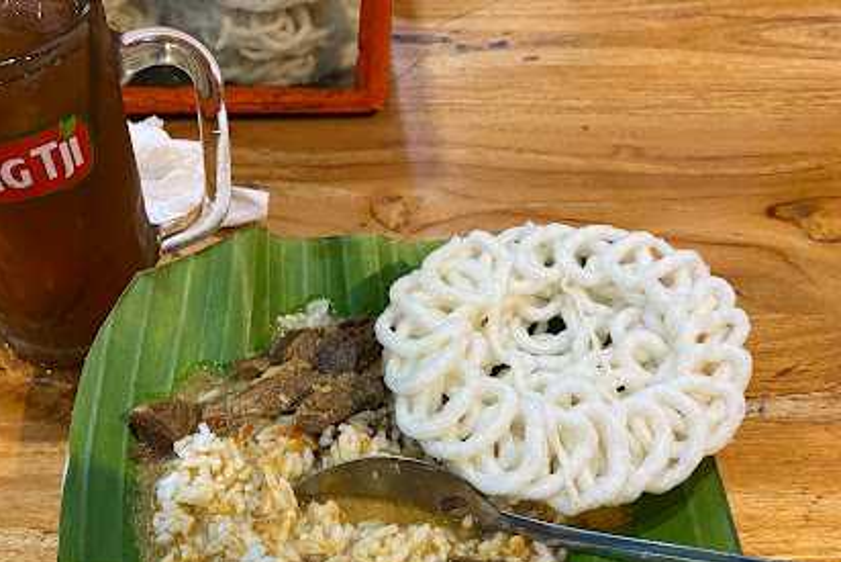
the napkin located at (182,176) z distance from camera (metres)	0.70
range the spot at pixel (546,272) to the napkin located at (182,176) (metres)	0.21
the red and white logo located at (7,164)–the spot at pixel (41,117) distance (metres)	0.02
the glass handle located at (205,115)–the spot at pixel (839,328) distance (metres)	0.31
